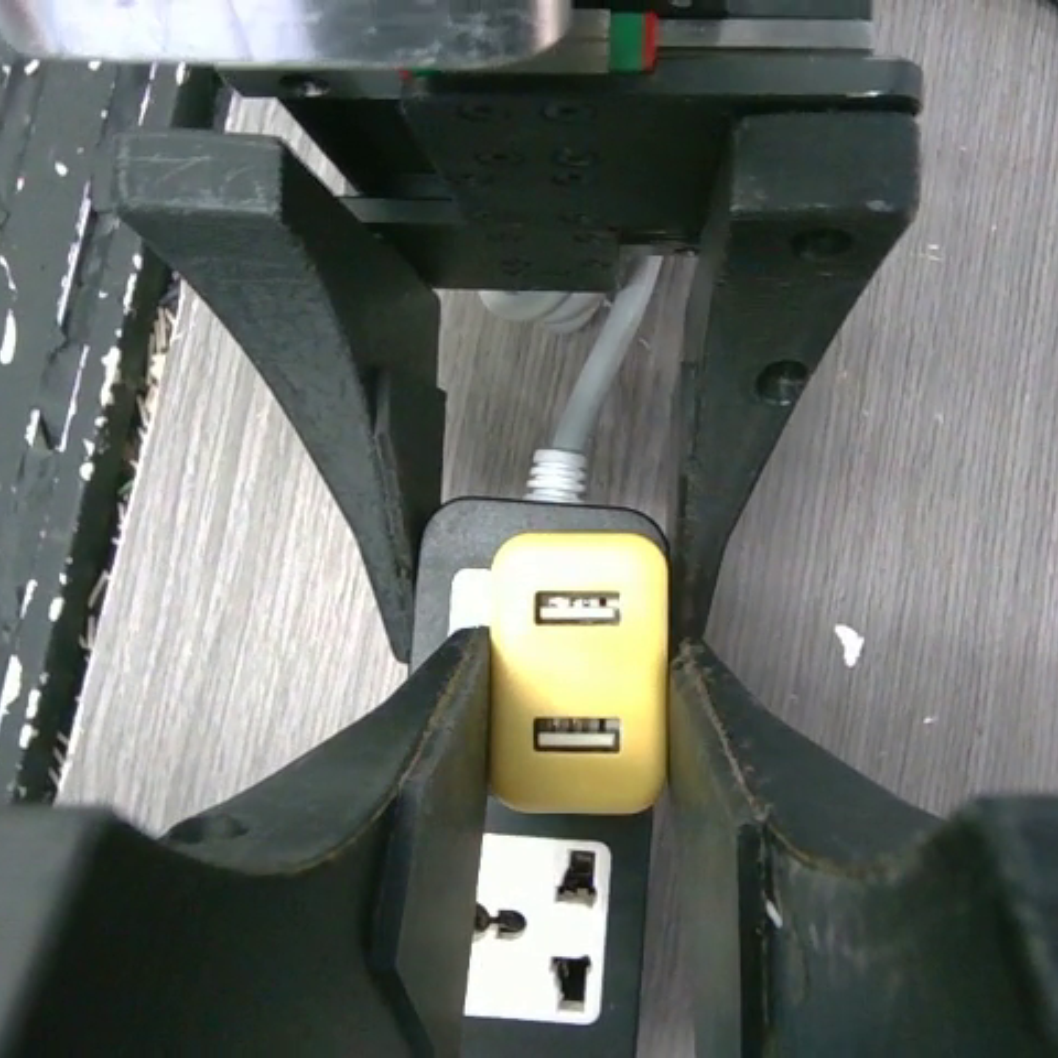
Does a band rising from the image's bottom edge touch the socket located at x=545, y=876 before it touches the yellow plug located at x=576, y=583?
(a) yes
(b) no

(a) yes

If the picture were mirrored top-to-bottom, would the yellow plug then sit nearer the bottom edge than the socket?
(a) no
(b) yes

(b) yes

